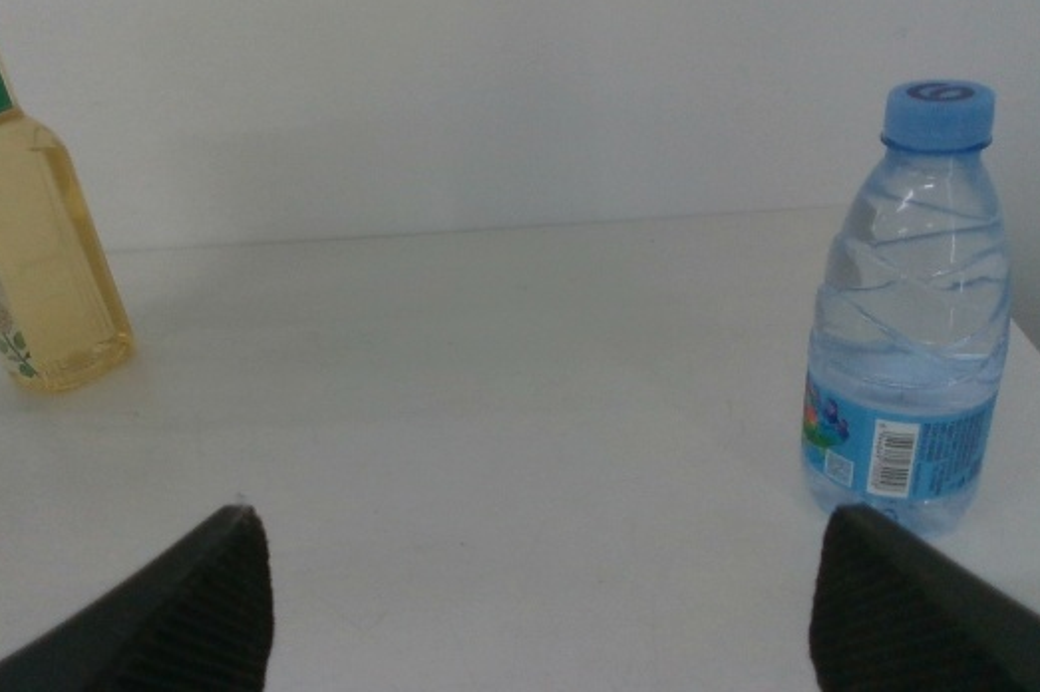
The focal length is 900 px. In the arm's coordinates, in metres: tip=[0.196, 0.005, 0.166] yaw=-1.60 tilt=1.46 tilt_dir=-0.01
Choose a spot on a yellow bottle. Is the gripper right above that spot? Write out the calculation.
Yellow bottle: pixel (28, 235)
Where the gripper would land: below the picture
Gap right in the picture ~ -0.251 m
Gap up in the picture ~ 0.335 m
Picture right, in the arm's axes = (cos(yaw), sin(yaw)) = (cos(-1.60), sin(-1.60)) = (-0.029, -1.000)
Picture up, in the arm's axes = (-sin(yaw), cos(yaw)) = (1.000, -0.029)
Move = gap right * picture right + gap up * picture up = -0.251 * (-0.029, -1.000) + 0.335 * (1.000, -0.029) = (0.342, 0.241) m
Target = tip + move = (0.196, 0.005) + (0.342, 0.241) = (0.538, 0.246) m
Distance to move = sqrt(0.342**2 + 0.241**2) = 0.418 m
Lined up (within 0.02 m)? 0.418 >= 0.02, so no
